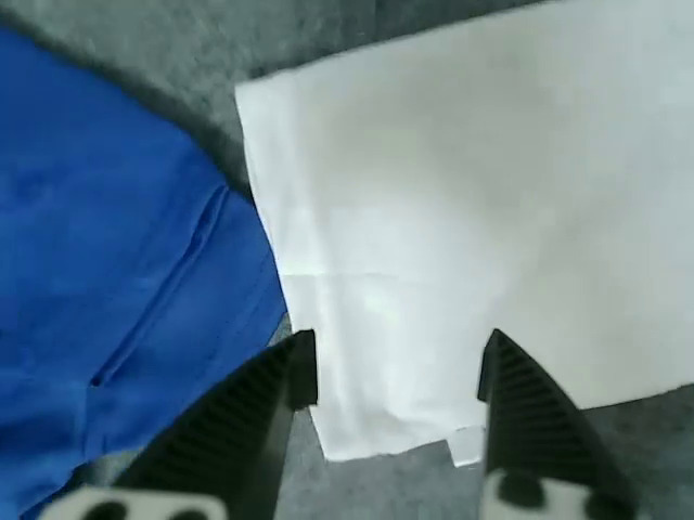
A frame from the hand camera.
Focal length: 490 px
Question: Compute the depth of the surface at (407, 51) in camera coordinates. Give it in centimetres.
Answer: 17 centimetres

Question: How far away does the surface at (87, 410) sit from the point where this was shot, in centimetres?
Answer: 19 centimetres

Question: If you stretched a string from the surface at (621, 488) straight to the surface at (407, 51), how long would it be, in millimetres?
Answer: 145 millimetres

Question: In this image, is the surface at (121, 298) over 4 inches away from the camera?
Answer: yep

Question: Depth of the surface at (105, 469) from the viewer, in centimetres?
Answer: 21 centimetres

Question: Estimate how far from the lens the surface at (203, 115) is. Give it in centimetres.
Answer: 18 centimetres

